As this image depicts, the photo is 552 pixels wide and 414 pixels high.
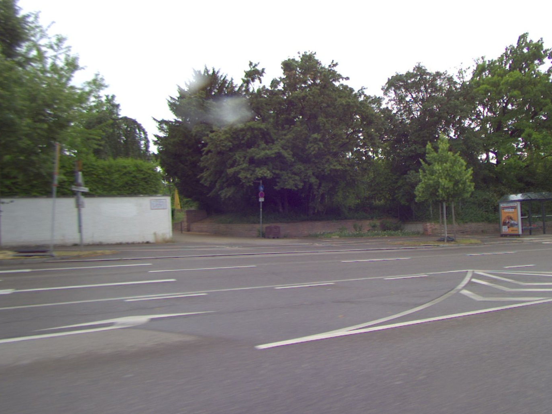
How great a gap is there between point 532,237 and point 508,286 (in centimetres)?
1761

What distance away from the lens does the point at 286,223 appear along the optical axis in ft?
93.6

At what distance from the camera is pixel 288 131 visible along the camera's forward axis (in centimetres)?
2737

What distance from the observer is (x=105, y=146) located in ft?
74.7

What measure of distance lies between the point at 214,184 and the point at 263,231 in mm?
5882

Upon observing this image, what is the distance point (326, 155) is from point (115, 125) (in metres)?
13.6

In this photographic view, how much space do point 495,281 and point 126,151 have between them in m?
21.5

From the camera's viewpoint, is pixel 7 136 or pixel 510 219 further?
pixel 510 219

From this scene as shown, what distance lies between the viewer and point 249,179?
1032 inches

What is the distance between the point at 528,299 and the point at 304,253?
8.12m

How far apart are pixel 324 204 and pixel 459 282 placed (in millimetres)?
23920

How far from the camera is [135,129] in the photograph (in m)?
24.1

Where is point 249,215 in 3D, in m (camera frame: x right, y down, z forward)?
(-1.92, 0.61, 28.97)

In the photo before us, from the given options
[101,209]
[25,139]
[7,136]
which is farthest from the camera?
[101,209]

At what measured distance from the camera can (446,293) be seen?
23.6 ft

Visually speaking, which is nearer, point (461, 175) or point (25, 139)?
point (25, 139)

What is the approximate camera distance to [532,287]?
7.66 meters

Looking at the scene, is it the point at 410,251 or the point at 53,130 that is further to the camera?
the point at 410,251

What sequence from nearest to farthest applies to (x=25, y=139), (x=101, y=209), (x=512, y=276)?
(x=512, y=276), (x=25, y=139), (x=101, y=209)

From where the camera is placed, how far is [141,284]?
795 cm

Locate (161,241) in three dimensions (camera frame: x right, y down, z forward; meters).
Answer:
(-5.20, 1.54, 18.51)

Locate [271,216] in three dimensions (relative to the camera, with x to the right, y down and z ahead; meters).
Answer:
(-0.29, 0.65, 28.51)

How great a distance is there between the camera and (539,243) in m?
18.3
